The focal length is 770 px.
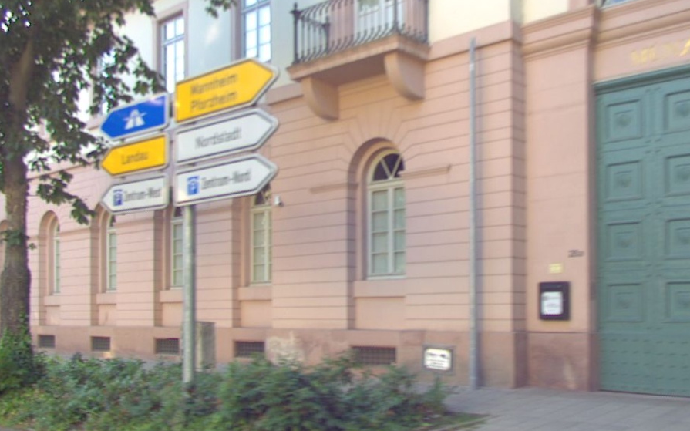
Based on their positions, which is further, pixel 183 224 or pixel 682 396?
pixel 183 224

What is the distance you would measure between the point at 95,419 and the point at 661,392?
7.72 metres

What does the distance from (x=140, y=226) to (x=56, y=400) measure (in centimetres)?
917

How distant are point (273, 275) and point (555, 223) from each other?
23.4ft

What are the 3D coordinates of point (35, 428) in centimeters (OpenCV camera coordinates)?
(-396, 265, 968)

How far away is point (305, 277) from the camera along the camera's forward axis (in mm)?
14625

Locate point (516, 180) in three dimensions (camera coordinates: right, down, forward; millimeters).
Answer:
(2647, -523, 11934)

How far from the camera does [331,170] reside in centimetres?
1441

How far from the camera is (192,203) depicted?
883 centimetres

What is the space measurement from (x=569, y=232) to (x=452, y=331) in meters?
2.36

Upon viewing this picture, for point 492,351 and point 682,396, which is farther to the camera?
point 492,351

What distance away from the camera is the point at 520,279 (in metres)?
11.7

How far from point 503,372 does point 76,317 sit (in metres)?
14.1

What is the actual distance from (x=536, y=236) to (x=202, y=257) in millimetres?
8611

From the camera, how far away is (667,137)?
11.0 metres

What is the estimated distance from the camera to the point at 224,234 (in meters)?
17.3

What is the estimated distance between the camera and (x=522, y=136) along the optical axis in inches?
479

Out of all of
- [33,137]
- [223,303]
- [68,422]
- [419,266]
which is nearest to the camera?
[68,422]

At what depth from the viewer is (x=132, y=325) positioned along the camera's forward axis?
64.1ft

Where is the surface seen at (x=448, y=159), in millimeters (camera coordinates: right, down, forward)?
(1684, -867, 12629)

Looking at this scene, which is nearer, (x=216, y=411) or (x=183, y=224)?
(x=216, y=411)

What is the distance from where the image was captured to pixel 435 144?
42.1ft

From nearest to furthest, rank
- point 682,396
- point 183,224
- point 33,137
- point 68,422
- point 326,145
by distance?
point 68,422 → point 682,396 → point 33,137 → point 326,145 → point 183,224
